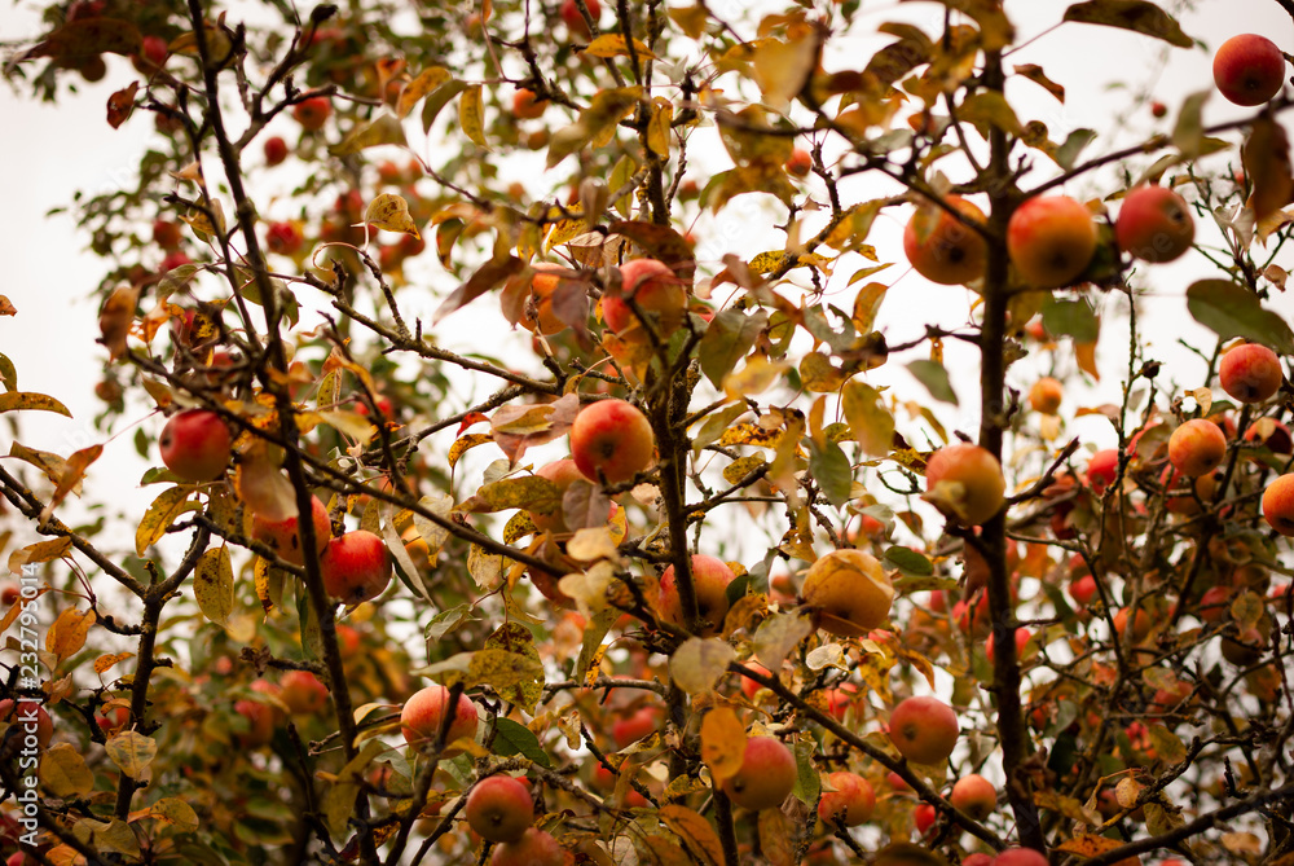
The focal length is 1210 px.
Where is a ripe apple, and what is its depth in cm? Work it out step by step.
Pixel: (1051, 241)
Edge pixels: (1042, 288), (1060, 196)
Apparent span = √((1060 - 1042)² + (288 - 196)²) = 94 px
True span ≈ 6.1 cm
Distance = focal length · true span / apparent span = 1210 · 6.1 / 94 = 78.5 cm
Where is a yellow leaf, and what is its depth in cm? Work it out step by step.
Pixel: (215, 585)
Edge pixels: (212, 550), (216, 624)
Apparent span = √((216 - 212)² + (624 - 550)²) = 74 px
True span ≈ 6.3 cm
Distance = focal length · true span / apparent span = 1210 · 6.3 / 74 = 103.0 cm
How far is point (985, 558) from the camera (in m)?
0.858
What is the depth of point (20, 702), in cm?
110.8
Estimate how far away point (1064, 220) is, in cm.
77.8
